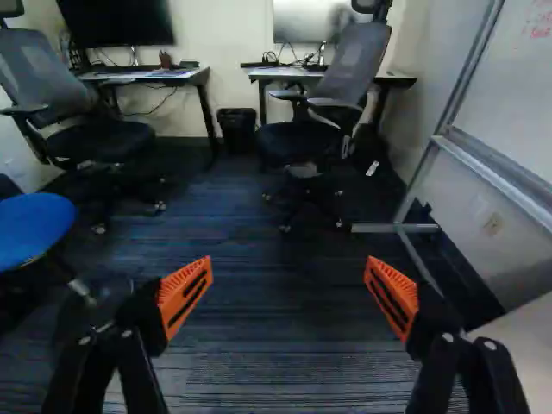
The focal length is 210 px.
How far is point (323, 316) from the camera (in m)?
0.948
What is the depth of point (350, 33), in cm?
101.1
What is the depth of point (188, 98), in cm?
202.7
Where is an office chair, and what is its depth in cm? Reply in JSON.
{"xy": [298, 138], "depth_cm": 115.0}
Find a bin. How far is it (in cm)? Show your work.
Location: (235, 129)
Edge pixels: (236, 108), (236, 153)
Size in pixels = 153 − 108 = 45 px
Real size ≈ 43.5 cm
Distance from the camera = focal length × real size / size in pixels = 210 × 43.5 / 45 = 203.0 cm
